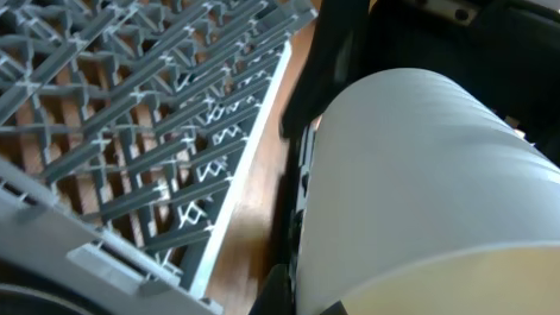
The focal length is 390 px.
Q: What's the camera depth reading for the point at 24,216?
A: It's about 9.5 in away.
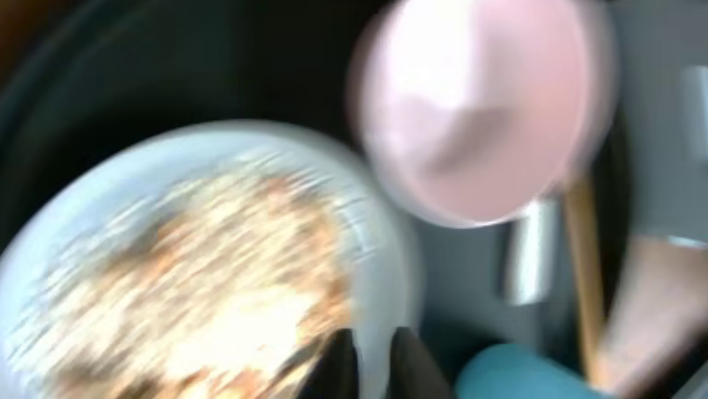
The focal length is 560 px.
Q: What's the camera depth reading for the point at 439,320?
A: It's about 12.8 in away.
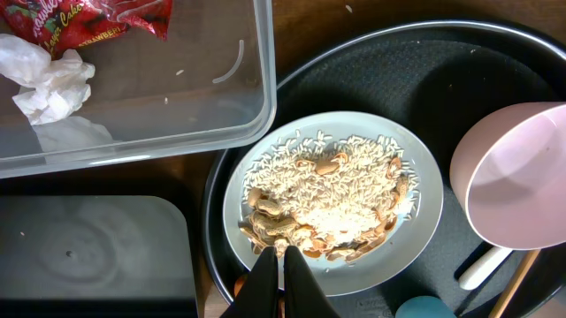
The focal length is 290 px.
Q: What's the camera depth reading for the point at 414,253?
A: It's about 10.4 in away.
